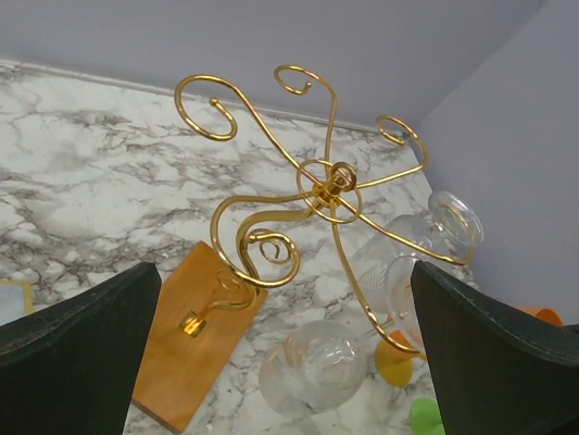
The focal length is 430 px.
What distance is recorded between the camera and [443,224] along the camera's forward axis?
0.332 metres

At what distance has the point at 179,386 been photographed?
1.574ft

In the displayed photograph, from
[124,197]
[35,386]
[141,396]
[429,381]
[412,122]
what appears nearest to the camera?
[35,386]

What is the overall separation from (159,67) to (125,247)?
0.323 metres

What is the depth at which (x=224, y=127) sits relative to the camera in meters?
0.763

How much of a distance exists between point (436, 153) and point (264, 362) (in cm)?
70.4

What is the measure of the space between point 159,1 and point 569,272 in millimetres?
829

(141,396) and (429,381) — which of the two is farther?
(429,381)

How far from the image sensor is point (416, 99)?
0.973 m

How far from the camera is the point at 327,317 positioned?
652 millimetres

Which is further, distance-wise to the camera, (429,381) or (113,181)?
(429,381)

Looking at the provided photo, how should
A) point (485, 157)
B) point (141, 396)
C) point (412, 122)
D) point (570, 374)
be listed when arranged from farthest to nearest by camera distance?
point (412, 122) > point (485, 157) > point (141, 396) > point (570, 374)

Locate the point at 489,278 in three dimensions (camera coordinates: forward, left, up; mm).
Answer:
(901, -432, -133)

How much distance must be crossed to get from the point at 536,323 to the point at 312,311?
56.8 cm

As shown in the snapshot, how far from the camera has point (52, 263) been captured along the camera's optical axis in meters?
0.503

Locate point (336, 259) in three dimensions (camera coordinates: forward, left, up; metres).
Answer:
(0.725, -0.080, -0.071)

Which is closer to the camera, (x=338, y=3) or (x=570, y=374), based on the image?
(x=570, y=374)

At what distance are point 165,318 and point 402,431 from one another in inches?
14.85

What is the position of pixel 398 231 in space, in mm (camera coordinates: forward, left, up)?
(352, -91, -11)

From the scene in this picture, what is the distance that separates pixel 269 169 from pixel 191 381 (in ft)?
1.291

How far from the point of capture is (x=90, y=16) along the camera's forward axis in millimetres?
601

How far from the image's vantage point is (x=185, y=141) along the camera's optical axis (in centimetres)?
70.0

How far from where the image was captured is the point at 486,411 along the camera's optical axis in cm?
8.9
